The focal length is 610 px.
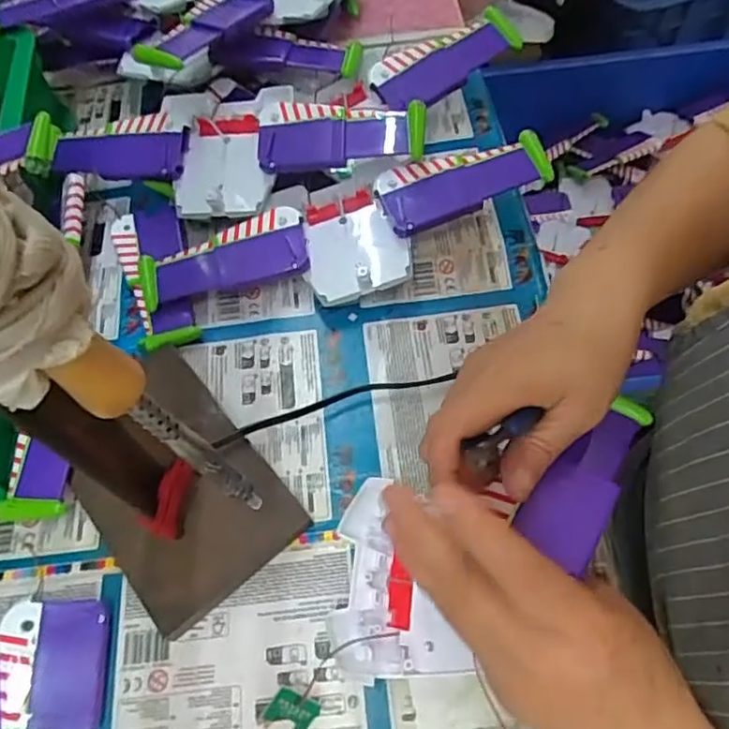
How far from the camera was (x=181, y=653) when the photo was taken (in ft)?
1.102

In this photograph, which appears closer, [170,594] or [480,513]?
[480,513]

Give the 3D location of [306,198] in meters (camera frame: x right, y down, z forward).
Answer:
(-0.044, -0.127, 0.462)

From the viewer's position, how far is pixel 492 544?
0.223m

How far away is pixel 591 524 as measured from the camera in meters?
0.263

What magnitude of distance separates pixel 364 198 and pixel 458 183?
0.068 meters

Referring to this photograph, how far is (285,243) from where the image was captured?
1.380ft

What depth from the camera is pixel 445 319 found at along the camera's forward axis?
0.426m

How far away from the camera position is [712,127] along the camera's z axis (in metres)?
0.355

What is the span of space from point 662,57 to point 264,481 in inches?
30.75

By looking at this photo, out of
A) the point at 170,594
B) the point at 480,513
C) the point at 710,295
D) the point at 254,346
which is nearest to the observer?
the point at 480,513

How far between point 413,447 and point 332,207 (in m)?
0.186

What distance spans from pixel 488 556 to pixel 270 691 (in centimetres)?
17.4

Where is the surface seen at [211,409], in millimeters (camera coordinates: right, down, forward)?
(-98, 28, 387)

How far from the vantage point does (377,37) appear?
0.561 metres

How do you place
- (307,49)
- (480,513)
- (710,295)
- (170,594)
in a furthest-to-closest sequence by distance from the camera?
(307,49) > (170,594) > (710,295) > (480,513)

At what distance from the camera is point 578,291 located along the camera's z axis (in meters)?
0.298

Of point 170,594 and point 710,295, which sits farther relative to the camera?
point 170,594

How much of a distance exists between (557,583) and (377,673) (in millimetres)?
131

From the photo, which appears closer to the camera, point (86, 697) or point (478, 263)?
point (86, 697)

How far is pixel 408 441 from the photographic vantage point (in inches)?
15.18

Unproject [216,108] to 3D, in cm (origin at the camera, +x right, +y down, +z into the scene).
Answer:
(-11.3, -19.7, 46.7)

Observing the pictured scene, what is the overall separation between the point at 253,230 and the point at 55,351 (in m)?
0.273
